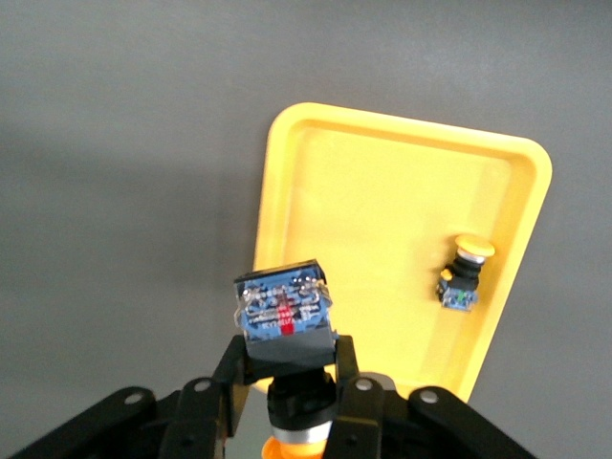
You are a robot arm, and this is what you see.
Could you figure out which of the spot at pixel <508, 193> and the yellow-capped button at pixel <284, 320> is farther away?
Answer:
spot at pixel <508, 193>
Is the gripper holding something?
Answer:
Yes, it is.
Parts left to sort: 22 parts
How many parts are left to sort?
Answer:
There are 22 parts left to sort.
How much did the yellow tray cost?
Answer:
Can't tell from the photo.
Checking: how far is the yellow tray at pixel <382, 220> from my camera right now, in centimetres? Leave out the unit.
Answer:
39.5
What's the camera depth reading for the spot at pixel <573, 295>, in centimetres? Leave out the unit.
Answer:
41.1
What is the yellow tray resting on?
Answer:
The yellow tray is on a plain grey surface.
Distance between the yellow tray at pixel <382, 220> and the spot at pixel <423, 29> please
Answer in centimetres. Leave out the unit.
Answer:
18.5
